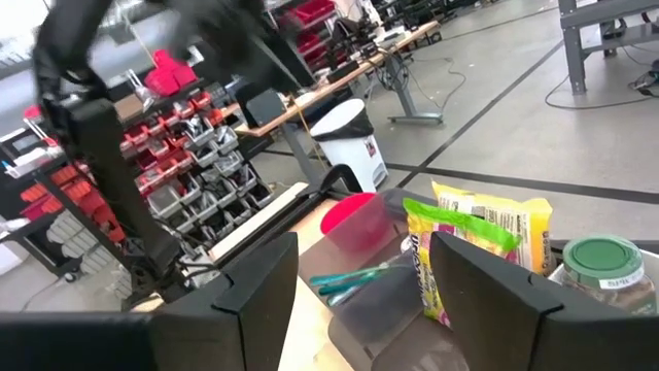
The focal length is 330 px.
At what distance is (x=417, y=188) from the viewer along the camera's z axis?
2246mm

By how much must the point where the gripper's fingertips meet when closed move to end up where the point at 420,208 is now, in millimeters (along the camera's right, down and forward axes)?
(76, 2, 214)

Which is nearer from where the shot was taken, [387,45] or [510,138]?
[510,138]

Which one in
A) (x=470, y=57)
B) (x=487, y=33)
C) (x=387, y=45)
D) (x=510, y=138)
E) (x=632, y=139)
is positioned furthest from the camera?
(x=487, y=33)

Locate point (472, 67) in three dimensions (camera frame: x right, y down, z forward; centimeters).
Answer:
(160.1, -136.1, 376.0)

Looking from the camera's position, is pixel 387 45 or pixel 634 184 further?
pixel 387 45

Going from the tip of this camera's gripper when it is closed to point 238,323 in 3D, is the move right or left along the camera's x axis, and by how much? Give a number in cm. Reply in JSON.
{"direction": "left", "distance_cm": 2.7}

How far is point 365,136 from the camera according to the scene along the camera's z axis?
2.308 metres

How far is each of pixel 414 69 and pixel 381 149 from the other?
2.166m

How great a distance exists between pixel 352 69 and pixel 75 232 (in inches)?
89.88

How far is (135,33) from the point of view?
164.83 inches

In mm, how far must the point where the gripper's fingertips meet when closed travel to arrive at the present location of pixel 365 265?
424

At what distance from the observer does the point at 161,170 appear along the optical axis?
2.068 m

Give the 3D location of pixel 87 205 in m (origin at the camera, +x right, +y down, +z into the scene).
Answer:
(-1.652, 0.122, 2.232)

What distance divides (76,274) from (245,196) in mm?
2654

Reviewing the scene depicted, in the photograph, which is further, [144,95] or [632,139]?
[144,95]

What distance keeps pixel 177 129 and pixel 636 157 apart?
2.502 m

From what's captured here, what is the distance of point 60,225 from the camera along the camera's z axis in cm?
221.2

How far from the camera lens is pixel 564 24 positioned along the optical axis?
6.879 ft

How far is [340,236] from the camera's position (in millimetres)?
497

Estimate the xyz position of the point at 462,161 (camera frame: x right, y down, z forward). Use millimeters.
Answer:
(902, -179, 2275)

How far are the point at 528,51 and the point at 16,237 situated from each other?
544.3 cm

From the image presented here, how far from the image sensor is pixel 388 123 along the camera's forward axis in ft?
11.574

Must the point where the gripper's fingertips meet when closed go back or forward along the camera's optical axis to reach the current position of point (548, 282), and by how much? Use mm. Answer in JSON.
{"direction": "back", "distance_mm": 40}

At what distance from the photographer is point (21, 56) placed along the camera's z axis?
3.731m

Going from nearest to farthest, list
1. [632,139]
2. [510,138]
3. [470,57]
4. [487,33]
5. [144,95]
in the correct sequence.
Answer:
[632,139]
[144,95]
[510,138]
[470,57]
[487,33]

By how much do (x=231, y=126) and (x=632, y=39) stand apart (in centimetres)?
263.4
